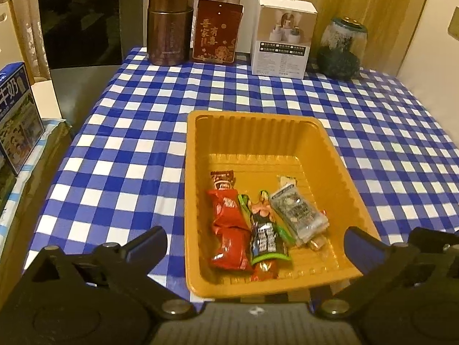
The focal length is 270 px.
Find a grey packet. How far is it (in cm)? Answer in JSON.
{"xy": [298, 211], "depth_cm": 33.9}
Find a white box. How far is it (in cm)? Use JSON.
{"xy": [283, 36], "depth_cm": 57.8}
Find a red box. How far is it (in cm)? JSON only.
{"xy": [218, 31], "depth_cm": 58.8}
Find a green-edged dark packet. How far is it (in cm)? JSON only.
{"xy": [265, 235], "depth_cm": 30.7}
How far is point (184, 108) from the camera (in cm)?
49.8
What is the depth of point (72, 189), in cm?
32.2
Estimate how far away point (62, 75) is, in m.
0.74
